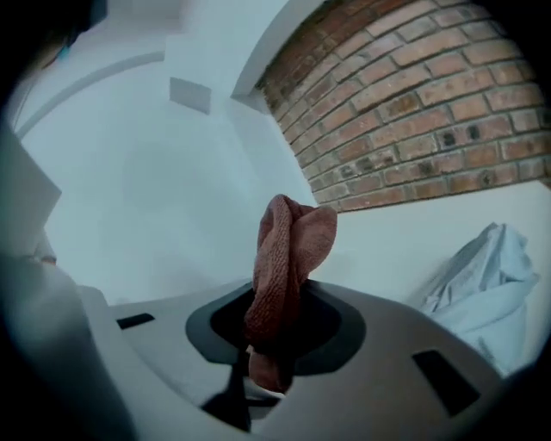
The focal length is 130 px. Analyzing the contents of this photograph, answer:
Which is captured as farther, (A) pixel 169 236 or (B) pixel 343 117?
(A) pixel 169 236

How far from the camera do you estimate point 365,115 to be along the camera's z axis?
0.903 ft

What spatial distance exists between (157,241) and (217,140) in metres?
0.51

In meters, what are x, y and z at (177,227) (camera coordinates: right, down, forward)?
(-0.386, 0.038, 0.439)

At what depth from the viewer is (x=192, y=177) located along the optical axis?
482 mm

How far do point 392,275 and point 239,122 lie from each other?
66.8cm

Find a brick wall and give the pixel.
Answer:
(430, 104)

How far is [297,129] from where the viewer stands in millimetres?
470

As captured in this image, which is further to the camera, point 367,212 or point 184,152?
point 184,152

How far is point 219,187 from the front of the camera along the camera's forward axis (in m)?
0.48

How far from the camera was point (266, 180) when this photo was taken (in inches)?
19.38

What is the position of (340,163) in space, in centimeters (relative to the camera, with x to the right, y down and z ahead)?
(22.5, -19.3, 41.2)

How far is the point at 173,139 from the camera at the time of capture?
1.478 feet

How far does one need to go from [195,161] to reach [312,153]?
1.636 ft

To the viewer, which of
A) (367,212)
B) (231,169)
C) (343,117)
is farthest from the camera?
(231,169)

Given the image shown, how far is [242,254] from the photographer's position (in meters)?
0.45

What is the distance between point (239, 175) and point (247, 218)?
6.37 inches

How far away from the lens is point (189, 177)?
478mm
